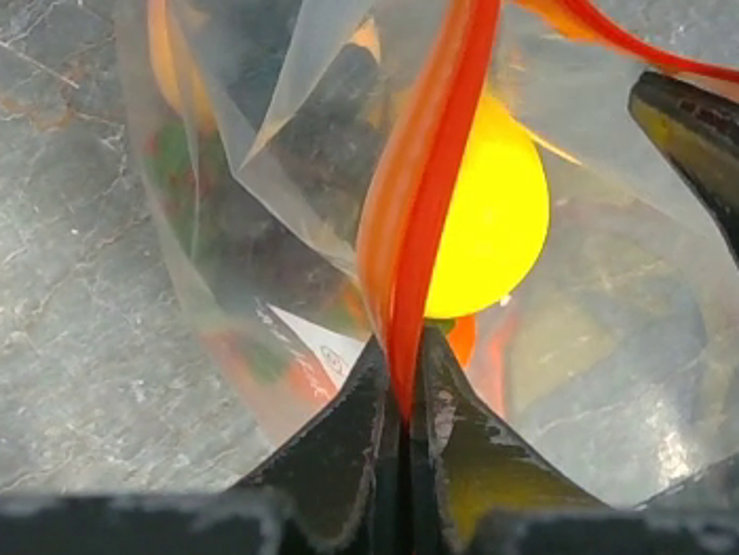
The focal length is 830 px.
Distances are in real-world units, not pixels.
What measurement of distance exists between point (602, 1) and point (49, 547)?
387 millimetres

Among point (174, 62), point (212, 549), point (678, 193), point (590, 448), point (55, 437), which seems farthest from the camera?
point (590, 448)

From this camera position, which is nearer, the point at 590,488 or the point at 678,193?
the point at 678,193

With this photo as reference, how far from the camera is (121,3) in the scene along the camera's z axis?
1.037ft

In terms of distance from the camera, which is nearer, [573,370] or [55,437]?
[55,437]

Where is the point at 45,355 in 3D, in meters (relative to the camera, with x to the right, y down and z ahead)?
(-0.132, 0.031, 0.345)

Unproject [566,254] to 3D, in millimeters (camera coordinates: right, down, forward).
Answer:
(98, -12, 405)

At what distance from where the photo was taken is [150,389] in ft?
1.189

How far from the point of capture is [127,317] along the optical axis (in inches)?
13.80

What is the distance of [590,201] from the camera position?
40.1 cm

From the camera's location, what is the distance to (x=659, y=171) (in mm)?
407

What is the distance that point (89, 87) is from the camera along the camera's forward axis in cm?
32.1

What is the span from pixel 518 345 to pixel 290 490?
0.343m

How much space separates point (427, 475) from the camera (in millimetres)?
83

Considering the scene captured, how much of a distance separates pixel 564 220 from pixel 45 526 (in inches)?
15.06

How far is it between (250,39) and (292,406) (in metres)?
0.164

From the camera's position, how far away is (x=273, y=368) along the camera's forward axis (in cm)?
37.6

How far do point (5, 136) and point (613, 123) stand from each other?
266 millimetres

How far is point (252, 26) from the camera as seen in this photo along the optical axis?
33.7 cm

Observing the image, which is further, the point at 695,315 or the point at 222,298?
the point at 695,315

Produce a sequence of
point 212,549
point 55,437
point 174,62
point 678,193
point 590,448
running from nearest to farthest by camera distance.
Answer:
point 212,549, point 174,62, point 55,437, point 678,193, point 590,448

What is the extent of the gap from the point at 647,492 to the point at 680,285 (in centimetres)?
12.2

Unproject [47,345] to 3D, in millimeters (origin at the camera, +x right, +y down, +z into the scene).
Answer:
(-130, 27, 345)
